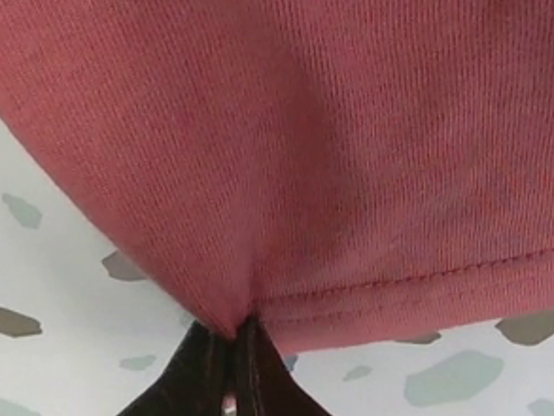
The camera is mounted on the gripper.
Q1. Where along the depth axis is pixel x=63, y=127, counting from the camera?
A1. About 11.1 centimetres

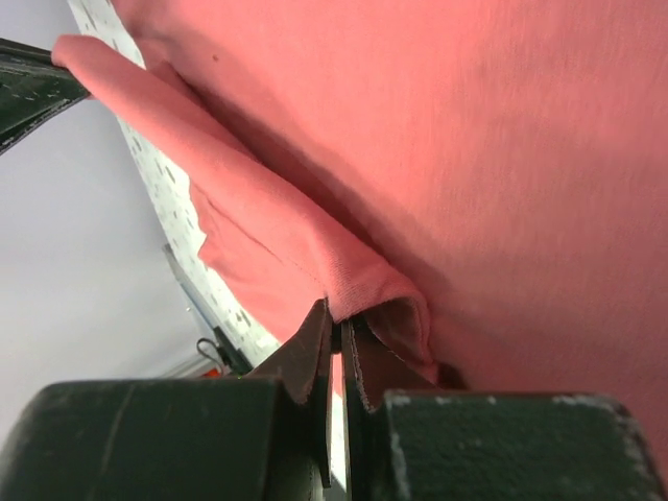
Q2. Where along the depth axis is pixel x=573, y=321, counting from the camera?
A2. About 9.4 centimetres

